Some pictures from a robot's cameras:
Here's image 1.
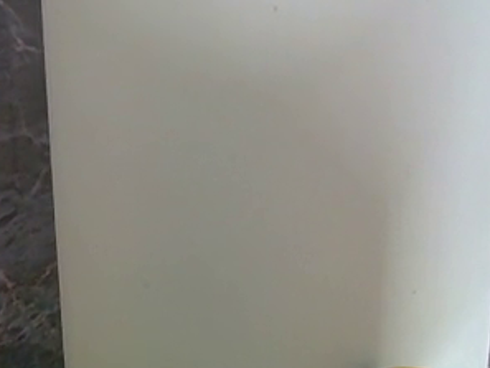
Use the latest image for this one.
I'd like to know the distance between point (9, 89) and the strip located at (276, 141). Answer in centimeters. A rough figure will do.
Straight line: 4 centimeters.
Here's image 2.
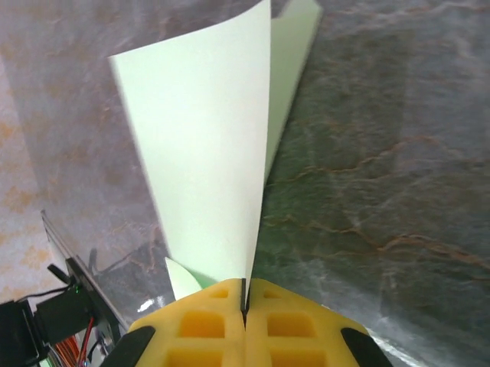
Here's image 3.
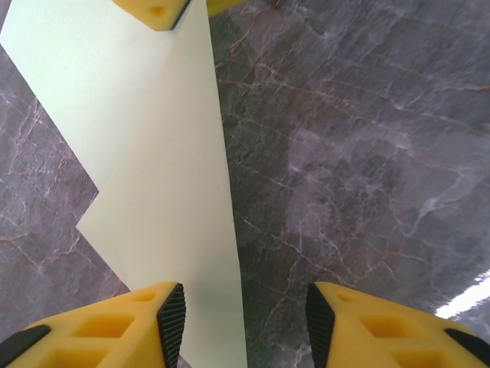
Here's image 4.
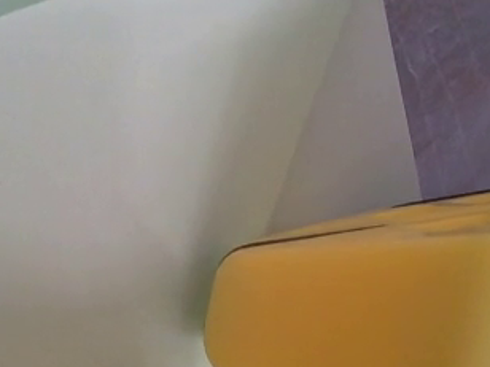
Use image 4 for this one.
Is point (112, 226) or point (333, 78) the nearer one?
Point (112, 226) is closest.
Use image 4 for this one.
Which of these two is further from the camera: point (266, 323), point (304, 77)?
Point (304, 77) is further.
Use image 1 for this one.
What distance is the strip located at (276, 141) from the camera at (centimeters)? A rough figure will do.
9 centimeters from the camera.
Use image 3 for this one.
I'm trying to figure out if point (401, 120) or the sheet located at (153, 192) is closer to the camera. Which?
Point (401, 120), by the look of it.
